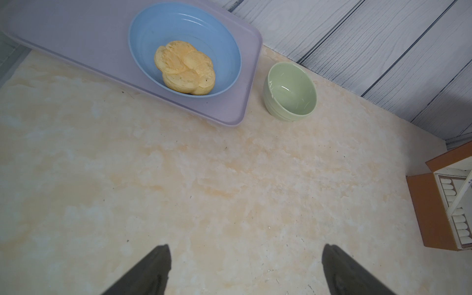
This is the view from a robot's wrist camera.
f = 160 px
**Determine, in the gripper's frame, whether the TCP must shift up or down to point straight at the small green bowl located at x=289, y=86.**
Up

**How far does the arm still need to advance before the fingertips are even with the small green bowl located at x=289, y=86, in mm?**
Around 319 mm

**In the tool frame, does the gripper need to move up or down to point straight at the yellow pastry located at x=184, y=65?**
Up

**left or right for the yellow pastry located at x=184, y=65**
Left

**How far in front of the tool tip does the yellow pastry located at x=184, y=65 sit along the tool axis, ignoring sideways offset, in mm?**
Around 251 mm

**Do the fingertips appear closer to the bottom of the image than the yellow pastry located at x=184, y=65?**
Yes

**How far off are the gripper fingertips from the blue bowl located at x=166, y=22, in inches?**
Around 15.4 in

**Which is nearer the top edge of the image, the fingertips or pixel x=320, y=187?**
Pixel x=320, y=187

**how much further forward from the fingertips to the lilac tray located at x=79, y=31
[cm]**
Around 25.8 cm

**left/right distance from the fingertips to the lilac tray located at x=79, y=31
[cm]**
Left by 25.8 cm

